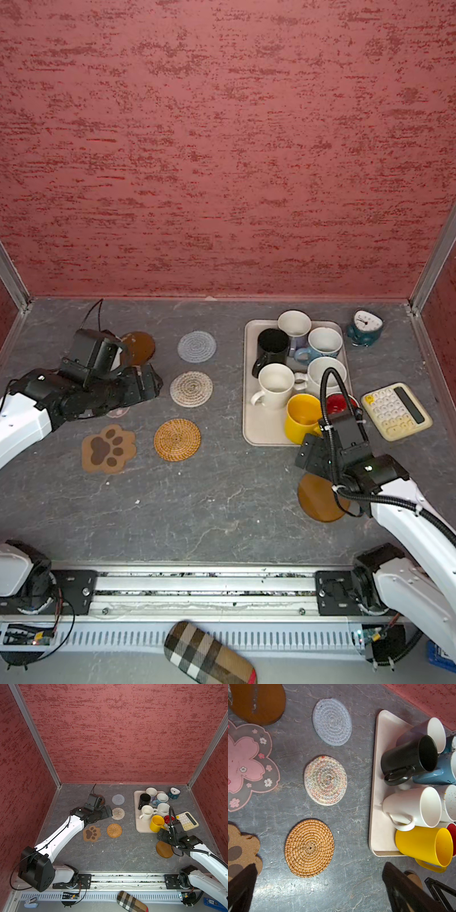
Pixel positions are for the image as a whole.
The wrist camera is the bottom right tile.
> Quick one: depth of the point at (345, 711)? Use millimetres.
roughly 326 millimetres
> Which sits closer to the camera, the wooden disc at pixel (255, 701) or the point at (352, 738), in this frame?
the wooden disc at pixel (255, 701)
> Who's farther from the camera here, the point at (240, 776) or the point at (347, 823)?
the point at (347, 823)
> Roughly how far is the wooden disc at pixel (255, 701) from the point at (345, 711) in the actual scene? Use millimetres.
roughly 205 millimetres
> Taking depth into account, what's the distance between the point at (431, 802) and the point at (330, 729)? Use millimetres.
roughly 286 millimetres
